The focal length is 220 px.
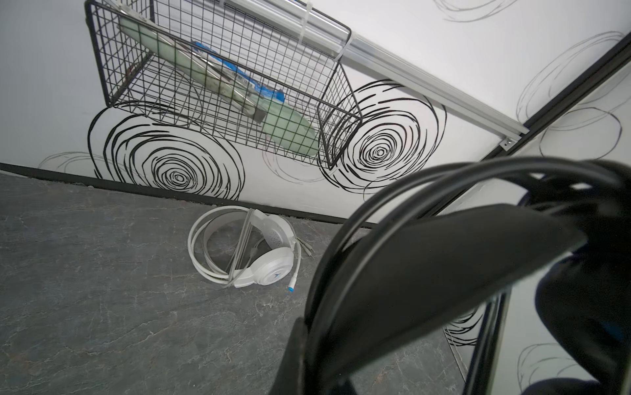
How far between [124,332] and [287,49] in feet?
1.630

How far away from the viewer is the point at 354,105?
0.449 meters

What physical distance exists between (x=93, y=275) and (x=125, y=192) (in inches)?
7.43

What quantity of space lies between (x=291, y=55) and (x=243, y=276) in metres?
0.376

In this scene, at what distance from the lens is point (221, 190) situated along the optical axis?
59.1 cm

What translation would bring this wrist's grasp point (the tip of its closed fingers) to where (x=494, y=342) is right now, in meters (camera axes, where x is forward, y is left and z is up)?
(0.011, -0.087, -0.012)

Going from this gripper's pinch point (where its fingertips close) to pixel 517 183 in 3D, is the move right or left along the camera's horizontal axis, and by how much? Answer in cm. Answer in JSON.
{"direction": "right", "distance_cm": 9.4}

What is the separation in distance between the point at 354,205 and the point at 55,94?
695mm

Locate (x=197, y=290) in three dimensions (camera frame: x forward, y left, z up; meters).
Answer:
(0.430, 0.226, -0.165)

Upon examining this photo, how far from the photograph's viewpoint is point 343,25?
32.7 cm

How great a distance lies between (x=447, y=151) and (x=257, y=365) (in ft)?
2.103

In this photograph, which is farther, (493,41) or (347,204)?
(347,204)

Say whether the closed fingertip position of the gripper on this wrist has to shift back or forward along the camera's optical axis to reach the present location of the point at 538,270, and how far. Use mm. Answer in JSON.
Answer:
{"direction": "back", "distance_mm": 30}

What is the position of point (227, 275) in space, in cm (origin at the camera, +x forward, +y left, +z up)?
(42.1, 16.4, -13.3)

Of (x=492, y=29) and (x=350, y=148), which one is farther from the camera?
(x=350, y=148)

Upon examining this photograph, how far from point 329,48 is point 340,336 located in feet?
1.254

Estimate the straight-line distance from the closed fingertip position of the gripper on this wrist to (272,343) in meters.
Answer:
0.402

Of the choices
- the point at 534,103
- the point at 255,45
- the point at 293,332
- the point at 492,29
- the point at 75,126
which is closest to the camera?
the point at 293,332

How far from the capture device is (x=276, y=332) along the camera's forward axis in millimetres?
443

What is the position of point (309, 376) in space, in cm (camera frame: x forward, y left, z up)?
(6.7, 0.1, -5.0)

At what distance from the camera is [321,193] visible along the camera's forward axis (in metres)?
0.647

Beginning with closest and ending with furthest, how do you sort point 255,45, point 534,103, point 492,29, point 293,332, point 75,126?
1. point 293,332
2. point 255,45
3. point 492,29
4. point 75,126
5. point 534,103

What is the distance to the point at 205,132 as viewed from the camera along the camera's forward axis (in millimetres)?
470

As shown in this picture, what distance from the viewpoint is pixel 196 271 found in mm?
451

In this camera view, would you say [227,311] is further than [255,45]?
Yes

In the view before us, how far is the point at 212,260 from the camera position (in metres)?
0.432

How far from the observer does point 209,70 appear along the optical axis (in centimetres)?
21.4
